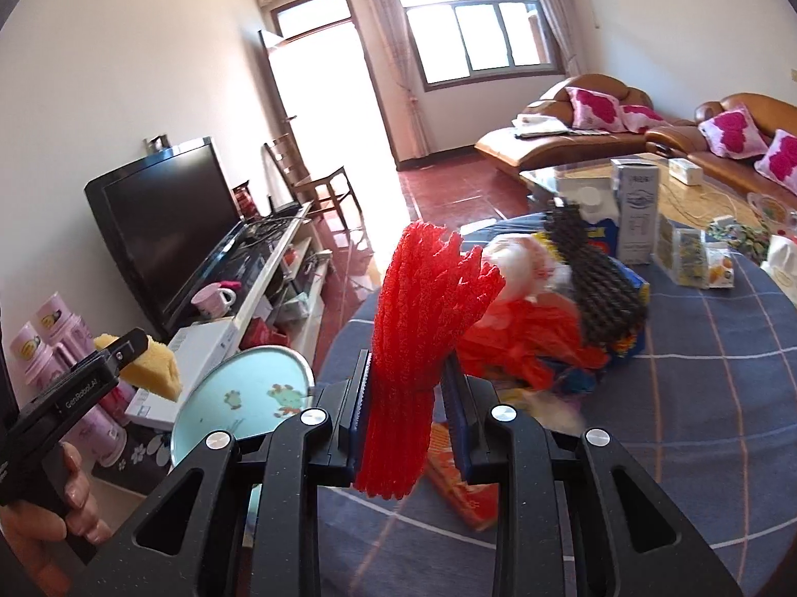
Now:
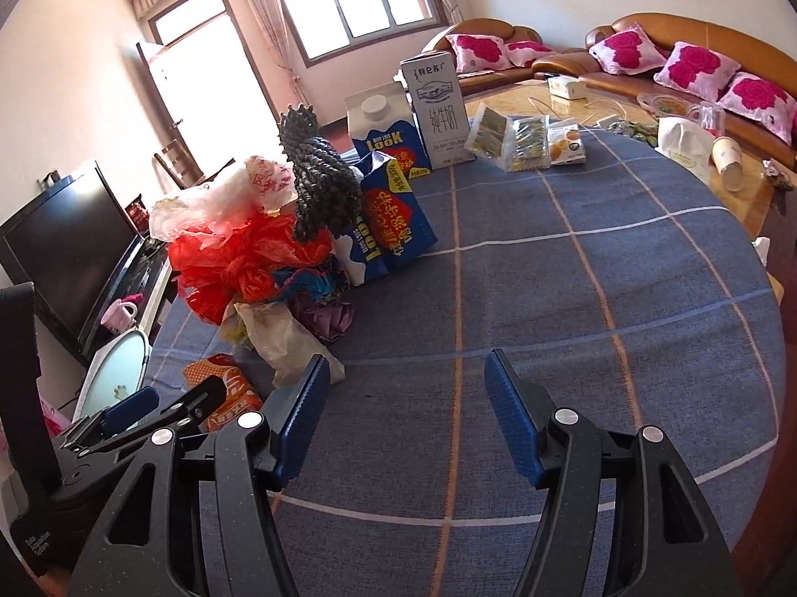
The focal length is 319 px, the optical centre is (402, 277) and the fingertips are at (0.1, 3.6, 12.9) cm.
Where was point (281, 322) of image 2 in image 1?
[560, 411]
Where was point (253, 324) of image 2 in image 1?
[540, 410]
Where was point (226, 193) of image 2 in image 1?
[514, 278]
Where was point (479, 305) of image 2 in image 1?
[672, 409]
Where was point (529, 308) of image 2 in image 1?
[700, 414]
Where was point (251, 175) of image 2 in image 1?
[531, 263]
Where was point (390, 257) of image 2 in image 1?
[613, 358]
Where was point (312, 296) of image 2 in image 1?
[574, 388]
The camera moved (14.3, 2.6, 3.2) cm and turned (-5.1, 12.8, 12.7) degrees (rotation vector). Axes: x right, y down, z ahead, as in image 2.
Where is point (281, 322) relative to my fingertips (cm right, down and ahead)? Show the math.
Same point in image 1: (560, 411)
Lens distortion: too large to triangulate
Depth ≈ 16.4 cm
Right of the camera ≈ -6.6 cm
Down from the camera ≈ 2.4 cm
Offset = (right, down, depth) - fingertips = (-6.6, 2.4, 16.4) - (0.1, 3.6, 12.9) = (-6.7, -1.2, 3.5) cm
Would closing now pinch that exact spot? no
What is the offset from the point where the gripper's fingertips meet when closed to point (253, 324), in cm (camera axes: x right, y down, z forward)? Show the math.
Same point in image 1: (540, 410)
Lens distortion: too large to triangulate
Depth ≈ 16.2 cm
Right of the camera ≈ -8.3 cm
Down from the camera ≈ 2.6 cm
Offset = (right, down, depth) - fingertips = (-8.3, 2.6, 16.2) - (0.1, 3.6, 12.9) = (-8.4, -1.0, 3.3) cm
Would closing now pinch that exact spot? no
